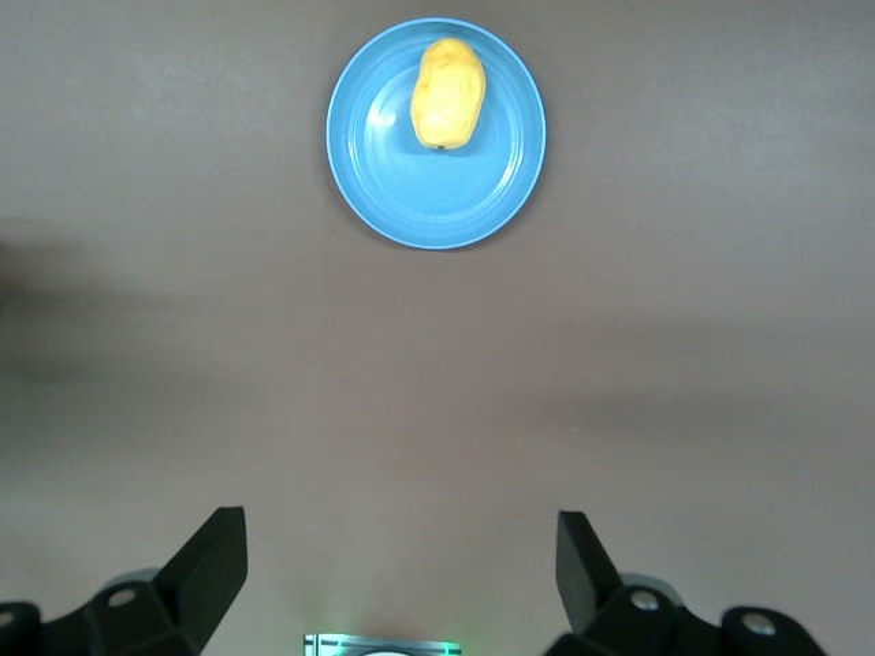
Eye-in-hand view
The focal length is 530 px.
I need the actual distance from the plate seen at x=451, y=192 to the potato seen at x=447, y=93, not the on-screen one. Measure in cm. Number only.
9.3
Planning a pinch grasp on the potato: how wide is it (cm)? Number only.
5.9
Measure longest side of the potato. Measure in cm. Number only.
9.0
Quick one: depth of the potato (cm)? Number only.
44.1
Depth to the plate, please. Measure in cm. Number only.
50.6
